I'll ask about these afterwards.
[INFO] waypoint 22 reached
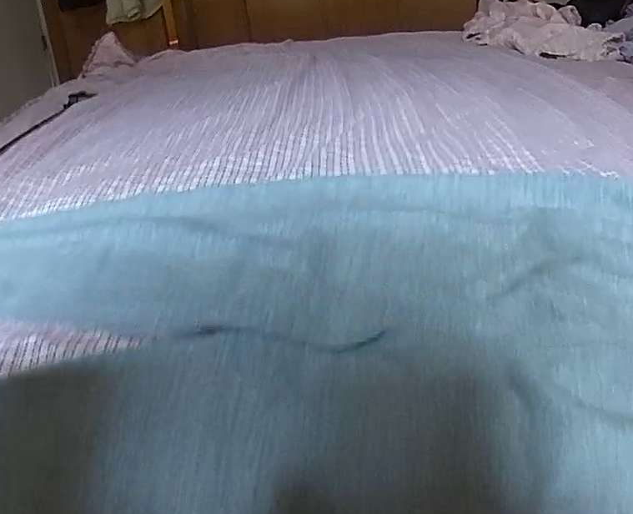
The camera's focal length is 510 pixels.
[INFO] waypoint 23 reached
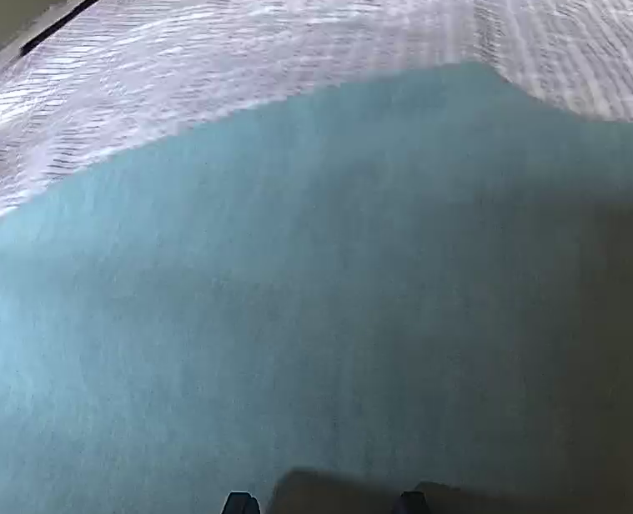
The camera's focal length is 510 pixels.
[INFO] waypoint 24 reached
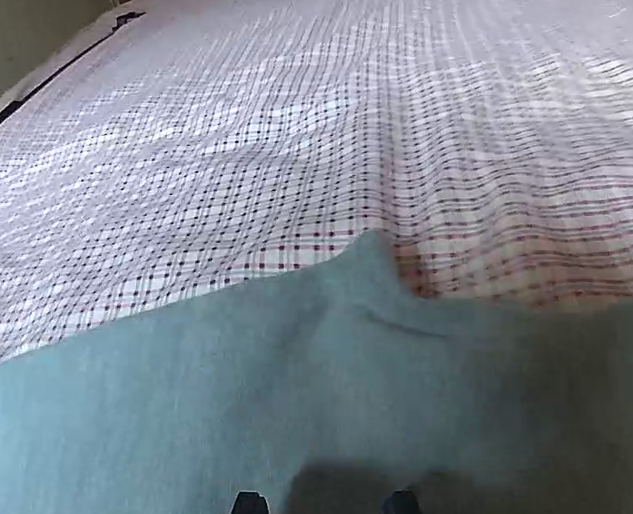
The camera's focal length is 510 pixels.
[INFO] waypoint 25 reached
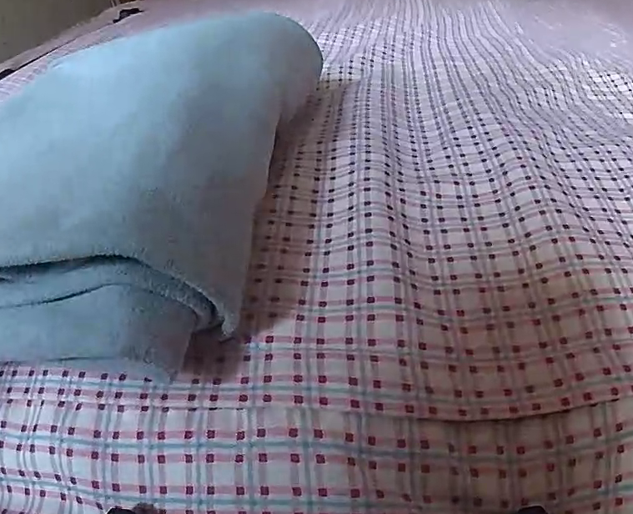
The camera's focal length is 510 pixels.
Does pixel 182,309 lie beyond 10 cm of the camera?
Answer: yep
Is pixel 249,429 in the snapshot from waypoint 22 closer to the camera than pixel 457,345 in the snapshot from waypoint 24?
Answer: nope
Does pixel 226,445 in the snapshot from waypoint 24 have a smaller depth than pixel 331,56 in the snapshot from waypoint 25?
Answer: yep
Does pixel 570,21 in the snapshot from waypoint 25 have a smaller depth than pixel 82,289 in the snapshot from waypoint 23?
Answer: nope
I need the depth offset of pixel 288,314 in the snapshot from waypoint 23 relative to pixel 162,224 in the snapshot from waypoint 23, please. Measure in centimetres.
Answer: -4 cm
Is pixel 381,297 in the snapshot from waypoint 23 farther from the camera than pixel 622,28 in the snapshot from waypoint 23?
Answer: nope
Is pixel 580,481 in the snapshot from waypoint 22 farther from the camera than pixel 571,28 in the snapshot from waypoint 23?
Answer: nope
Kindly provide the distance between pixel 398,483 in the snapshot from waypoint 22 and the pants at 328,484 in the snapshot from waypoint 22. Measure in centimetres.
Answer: 3 cm
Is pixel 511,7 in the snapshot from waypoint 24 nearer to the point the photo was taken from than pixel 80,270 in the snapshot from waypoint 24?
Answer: nope
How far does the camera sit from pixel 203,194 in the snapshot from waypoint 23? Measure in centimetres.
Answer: 19 cm
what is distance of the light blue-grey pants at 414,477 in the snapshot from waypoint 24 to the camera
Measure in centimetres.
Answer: 12 cm
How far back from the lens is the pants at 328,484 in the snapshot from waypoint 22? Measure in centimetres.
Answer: 18 cm
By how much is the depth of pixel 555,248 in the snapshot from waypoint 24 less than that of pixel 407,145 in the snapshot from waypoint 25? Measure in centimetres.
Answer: 6 cm
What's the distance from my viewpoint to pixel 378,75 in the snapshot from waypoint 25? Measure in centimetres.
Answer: 32 cm
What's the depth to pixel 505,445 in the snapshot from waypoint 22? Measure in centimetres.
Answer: 18 cm
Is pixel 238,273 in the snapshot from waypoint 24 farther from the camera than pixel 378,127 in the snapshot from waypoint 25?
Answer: nope
